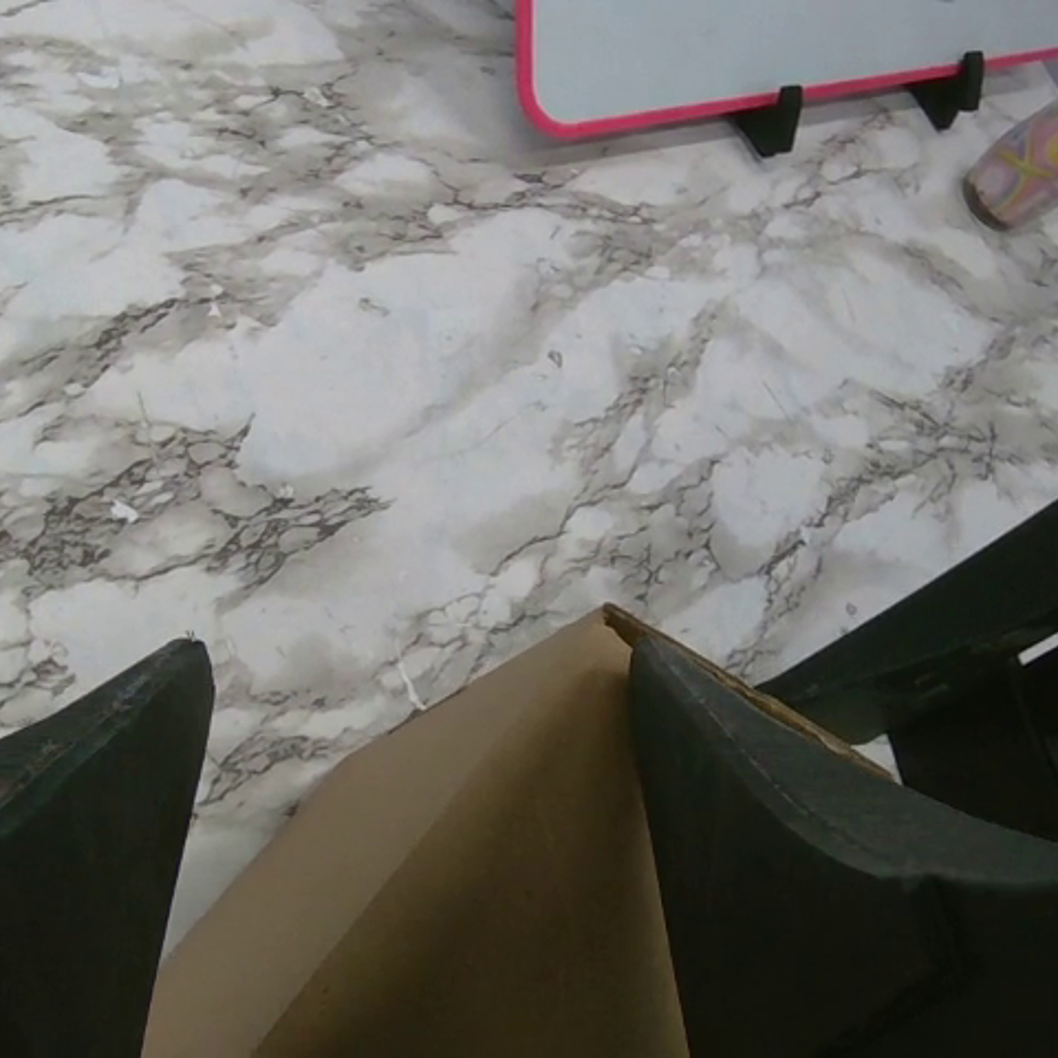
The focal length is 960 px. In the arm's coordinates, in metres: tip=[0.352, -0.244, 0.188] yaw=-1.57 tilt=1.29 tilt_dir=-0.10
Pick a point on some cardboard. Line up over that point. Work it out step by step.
Cardboard: pixel (437, 924)
Spot straight below the gripper: (251, 806)
Gap right in the image ≈ 0.003 m
Gap up in the image ≈ -0.038 m
Image right, in the arm's axes = (cos(yaw), sin(yaw)) = (cos(-1.57), sin(-1.57)) = (0.001, -1.000)
Image up, in the arm's axes = (-sin(yaw), cos(yaw)) = (1.000, 0.001)
Move = gap right * image right + gap up * image up = 0.003 * (0.001, -1.000) + (-0.038) * (1.000, 0.001) = (-0.038, -0.003) m
New position = tip + move = (0.352, -0.244) + (-0.038, -0.003) = (0.314, -0.247) m
Length of the move = sqrt((-0.038)^2 + (-0.003)^2) = 0.038 m
Already lined up (within 0.02 m)? 0.038 >= 0.02, so no
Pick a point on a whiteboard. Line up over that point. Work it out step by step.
Whiteboard: pixel (631, 65)
Spot straight below the gripper: (251, 806)
Gap right in the image ≈ 0.133 m
Gap up in the image ≈ 0.315 m
Image right, in the arm's axes = (cos(yaw), sin(yaw)) = (cos(-1.57), sin(-1.57)) = (0.001, -1.000)
Image up, in the arm's axes = (-sin(yaw), cos(yaw)) = (1.000, 0.001)
Move = gap right * image right + gap up * image up = 0.133 * (0.001, -1.000) + 0.315 * (1.000, 0.001) = (0.315, -0.133) m
New position = tip + move = (0.352, -0.244) + (0.315, -0.133) = (0.667, -0.377) m
Length of the move = sqrt(0.315^2 + (-0.133)^2) = 0.342 m
Already lined up (within 0.02 m)? 0.342 >= 0.02, so no
